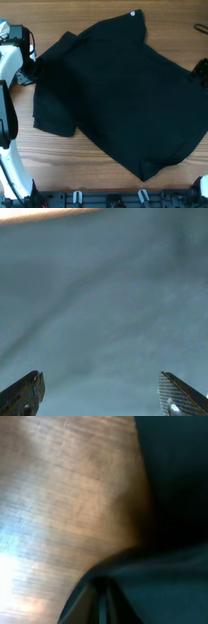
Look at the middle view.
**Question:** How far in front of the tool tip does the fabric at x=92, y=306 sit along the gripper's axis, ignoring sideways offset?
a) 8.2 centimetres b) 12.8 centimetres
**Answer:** a

